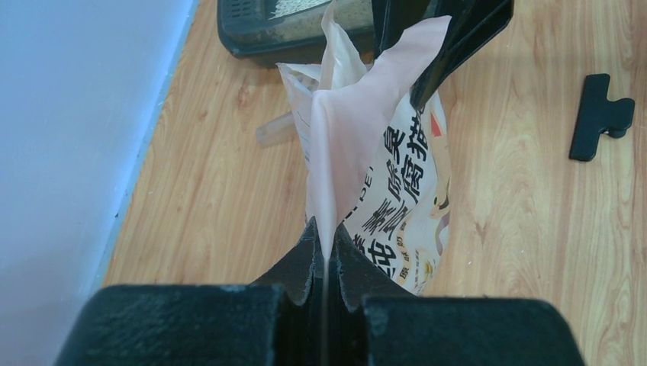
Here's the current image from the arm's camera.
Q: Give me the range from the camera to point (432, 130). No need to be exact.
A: It's roughly 10 in from the lens.
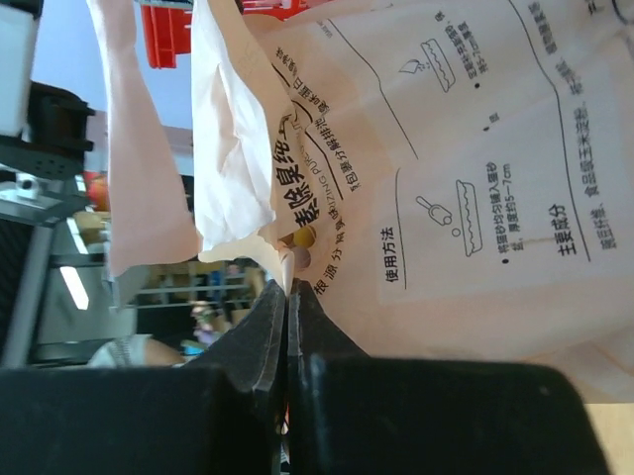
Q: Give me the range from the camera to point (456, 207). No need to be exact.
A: It's roughly 6 in from the lens.
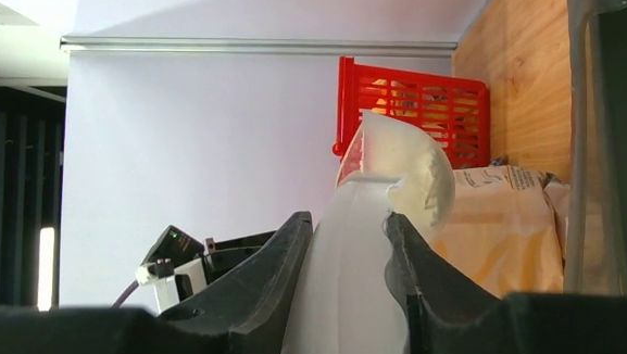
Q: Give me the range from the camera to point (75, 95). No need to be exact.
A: It's roughly 46 in from the lens.
